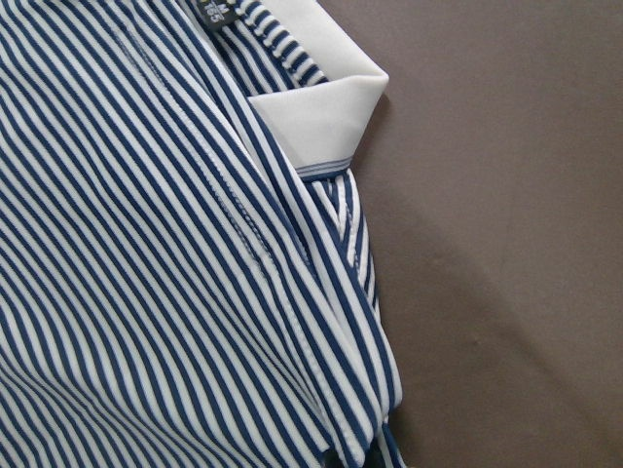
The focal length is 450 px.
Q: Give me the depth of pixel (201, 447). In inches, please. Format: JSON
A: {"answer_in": 7.0}
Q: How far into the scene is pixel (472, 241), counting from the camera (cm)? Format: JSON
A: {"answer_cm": 18.7}
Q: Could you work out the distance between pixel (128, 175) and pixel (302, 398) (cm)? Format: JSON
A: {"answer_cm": 11.4}
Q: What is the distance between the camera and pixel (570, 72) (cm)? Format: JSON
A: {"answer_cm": 18.7}
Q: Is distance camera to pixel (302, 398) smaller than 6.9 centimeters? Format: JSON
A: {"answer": false}
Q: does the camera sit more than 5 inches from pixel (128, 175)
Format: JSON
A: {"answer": true}
